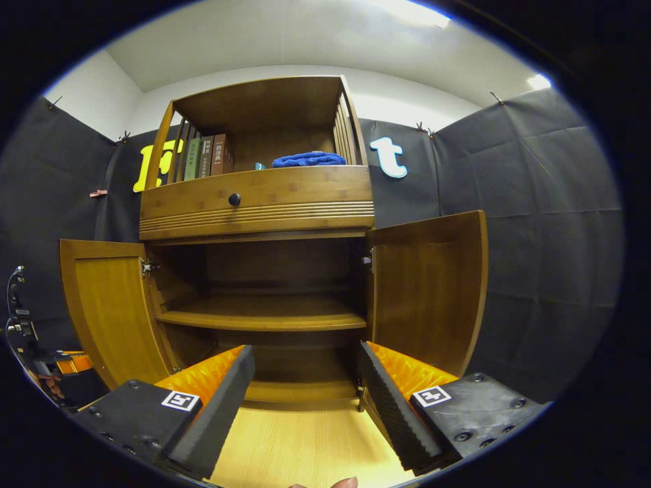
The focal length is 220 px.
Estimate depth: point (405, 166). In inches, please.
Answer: 41.9 in.
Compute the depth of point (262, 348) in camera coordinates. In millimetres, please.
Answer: 783 mm.
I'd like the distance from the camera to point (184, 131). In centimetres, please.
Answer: 55.1 cm.
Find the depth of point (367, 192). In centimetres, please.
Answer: 42.5 cm.
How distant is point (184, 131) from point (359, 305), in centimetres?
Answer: 87.0 cm.
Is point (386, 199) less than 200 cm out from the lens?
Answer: Yes.
